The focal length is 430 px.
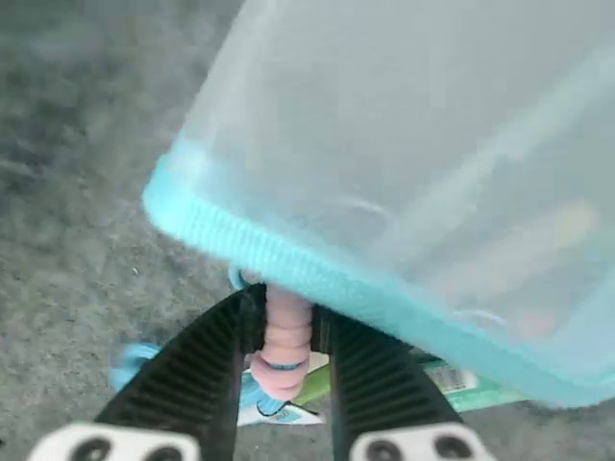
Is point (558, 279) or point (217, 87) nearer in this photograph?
point (217, 87)

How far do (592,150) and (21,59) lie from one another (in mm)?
170

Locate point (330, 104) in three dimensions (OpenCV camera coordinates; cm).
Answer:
(0.4, -3.7, 12.7)

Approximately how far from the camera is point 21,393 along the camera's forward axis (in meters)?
0.18

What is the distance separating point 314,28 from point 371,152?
0.04 metres

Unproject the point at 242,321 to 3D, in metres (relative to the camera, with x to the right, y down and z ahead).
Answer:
(-0.019, 0.023, 0.110)

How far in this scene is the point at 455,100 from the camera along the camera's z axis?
0.13 metres

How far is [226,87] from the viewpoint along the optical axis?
0.411 feet

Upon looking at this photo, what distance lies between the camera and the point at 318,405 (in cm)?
18.1

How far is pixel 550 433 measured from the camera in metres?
0.19

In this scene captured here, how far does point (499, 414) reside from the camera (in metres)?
0.18

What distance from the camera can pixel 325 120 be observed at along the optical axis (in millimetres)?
129

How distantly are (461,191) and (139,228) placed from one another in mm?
107

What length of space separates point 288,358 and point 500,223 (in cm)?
8.2

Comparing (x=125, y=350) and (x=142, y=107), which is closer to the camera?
(x=142, y=107)

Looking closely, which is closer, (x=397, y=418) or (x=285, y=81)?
(x=397, y=418)

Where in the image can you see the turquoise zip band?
(288, 264)

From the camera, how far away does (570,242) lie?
0.482ft
